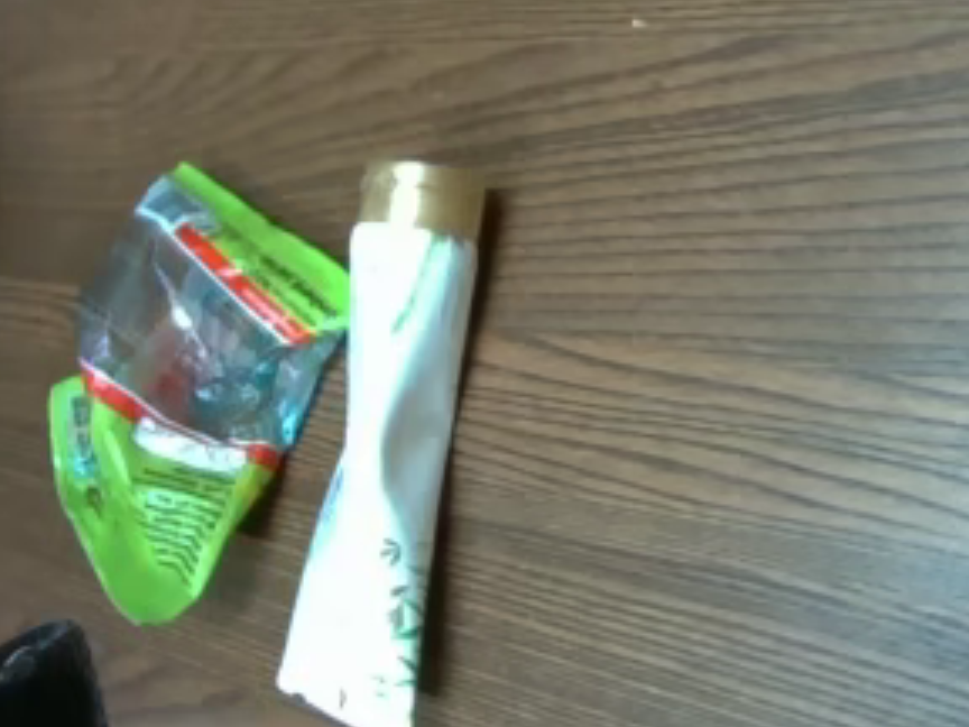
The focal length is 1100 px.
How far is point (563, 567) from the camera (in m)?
0.399
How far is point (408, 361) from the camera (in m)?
0.403
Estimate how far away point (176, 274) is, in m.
0.468
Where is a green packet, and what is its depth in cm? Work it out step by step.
Position in the image: (217, 294)
Endpoints: (81, 542), (275, 226)
Size in the image = √((275 - 81)² + (542 - 226)²) = 371 px
True size ≈ 15.4 cm
Distance = focal length × true size / size in the image = 1100 × 15.4 / 371 = 45.7 cm
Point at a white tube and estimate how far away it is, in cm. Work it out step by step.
Position in the image: (351, 658)
Endpoints: (343, 717), (418, 164)
Size in the image = √((418 - 343)² + (717 - 164)²) = 558 px
True size ≈ 20.8 cm
Distance = focal length × true size / size in the image = 1100 × 20.8 / 558 = 41.0 cm
